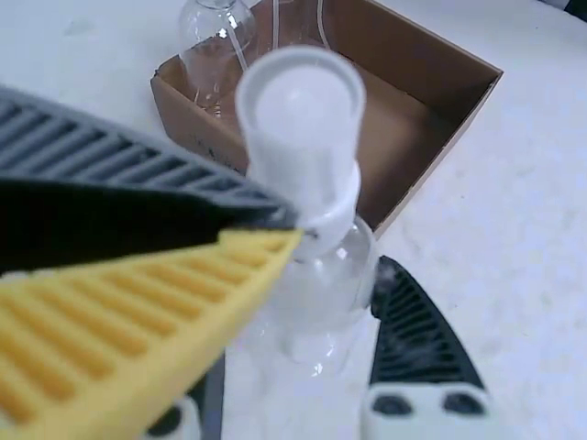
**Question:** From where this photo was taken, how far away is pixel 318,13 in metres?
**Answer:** approx. 0.314 metres

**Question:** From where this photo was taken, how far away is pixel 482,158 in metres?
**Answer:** approx. 0.310 metres

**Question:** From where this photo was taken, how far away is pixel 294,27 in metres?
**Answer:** approx. 0.312 metres

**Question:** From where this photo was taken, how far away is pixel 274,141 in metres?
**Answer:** approx. 0.072 metres

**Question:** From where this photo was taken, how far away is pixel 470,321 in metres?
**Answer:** approx. 0.244 metres

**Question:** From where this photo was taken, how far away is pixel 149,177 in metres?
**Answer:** approx. 0.061 metres

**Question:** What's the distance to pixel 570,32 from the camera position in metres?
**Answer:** approx. 0.406 metres

